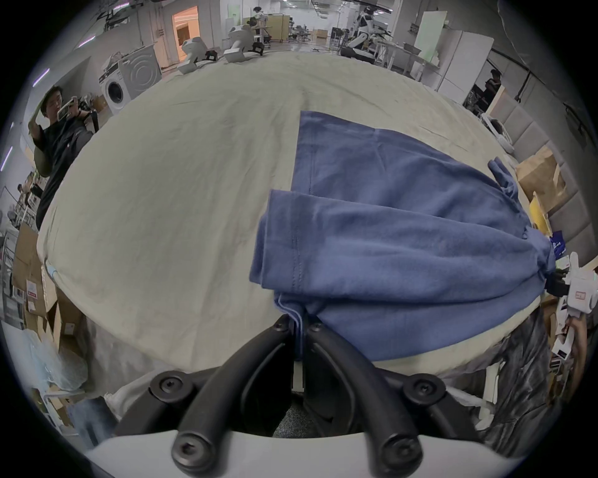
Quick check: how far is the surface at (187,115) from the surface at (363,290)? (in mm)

343 millimetres

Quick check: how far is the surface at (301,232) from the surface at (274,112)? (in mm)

196 millimetres

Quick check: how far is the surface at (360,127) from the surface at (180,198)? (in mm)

230 millimetres

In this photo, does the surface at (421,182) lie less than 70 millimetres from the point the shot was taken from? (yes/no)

no

